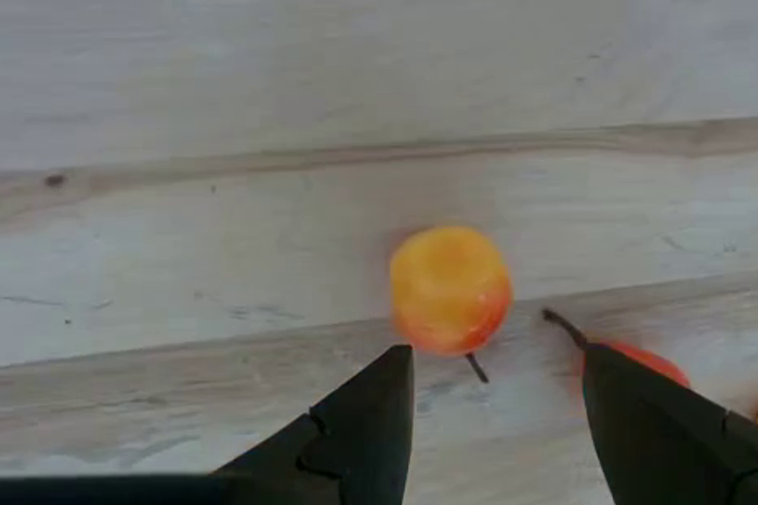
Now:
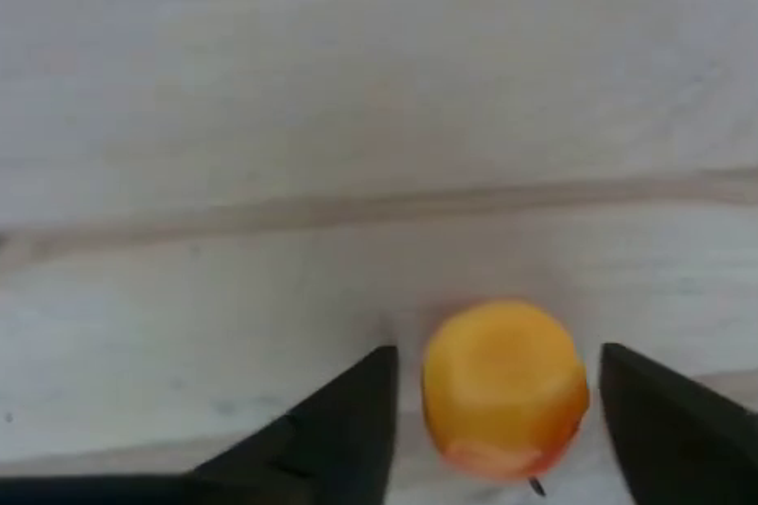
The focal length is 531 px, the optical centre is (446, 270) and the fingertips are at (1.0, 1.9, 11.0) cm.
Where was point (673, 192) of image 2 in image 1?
[578, 143]
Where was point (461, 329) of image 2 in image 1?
[419, 245]
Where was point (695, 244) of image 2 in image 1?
[596, 184]
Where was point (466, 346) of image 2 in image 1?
[422, 257]
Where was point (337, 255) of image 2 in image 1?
[321, 191]
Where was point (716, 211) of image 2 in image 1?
[612, 159]
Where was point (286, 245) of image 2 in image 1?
[282, 184]
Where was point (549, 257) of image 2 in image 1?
[483, 193]
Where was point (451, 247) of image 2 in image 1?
[408, 184]
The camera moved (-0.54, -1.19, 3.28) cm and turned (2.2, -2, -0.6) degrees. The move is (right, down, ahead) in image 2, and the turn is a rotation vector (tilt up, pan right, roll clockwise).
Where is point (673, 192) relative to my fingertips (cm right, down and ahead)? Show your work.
Same point in image 1: (578, 143)
Lens distortion: small
Without the rotation = (578, 143) rotated by (-2.2, 2, 0.6) degrees = (598, 165)
Shift in x = 598 - 673 = -75 px
Pixels from centre = 598 - 446 = 152 px
Depth = (focal length · move right - pixels from centre · move ahead) / shift = (531 · (-0.54) - 152 · 3.28) / (-75) = (-286.74 - 498.56) / (-75) = -785.3 / (-75) = 10.5 cm
Right of the camera = (x - centre x) · depth / focal length = (673 - 446) · 10.5 / 531 = 4.5 cm
Down from the camera = (y - centre y) · depth / focal length = (192 - 270) · 10.5 / 531 = -1.5 cm
Offset = (right, down, depth) - fingertips = (4.5, -1.5, 10.5) - (1.0, 1.9, 11.0) = (3.5, -3.4, -0.5) cm
Between the fingers? no
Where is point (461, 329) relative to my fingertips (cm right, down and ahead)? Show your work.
Same point in image 1: (419, 245)
Lens distortion: small
Without the rotation = (419, 245) rotated by (-2.2, 2, 0.6) degrees = (438, 265)
Shift in y = 265 - 329 = -64 px
Pixels from centre = 265 - 270 = -5 px
Depth = (focal length · move down - pixels from centre · move ahead) / shift = (531 · (-1.19) - (-5) · 3.28) / (-64) = (-631.89 - (-16.4)) / (-64) = -615.49 / (-64) = 9.6 cm
Right of the camera = (x - centre x) · depth / focal length = (461 - 446) · 9.6 / 531 = 0.3 cm
Down from the camera = (y - centre y) · depth / focal length = (329 - 270) · 9.6 / 531 = 1.1 cm
Offset = (right, down, depth) - fingertips = (0.3, 1.1, 9.6) - (1.0, 1.9, 11.0) = (-0.7, -0.8, -1.4) cm
Between the fingers? maybe
